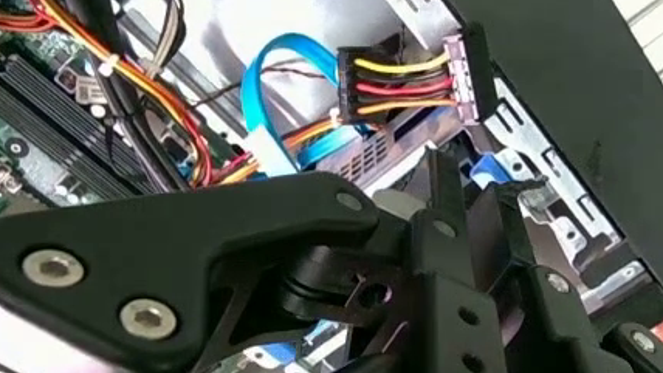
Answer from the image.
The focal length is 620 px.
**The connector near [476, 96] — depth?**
161 millimetres

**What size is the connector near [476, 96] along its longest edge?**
23 millimetres

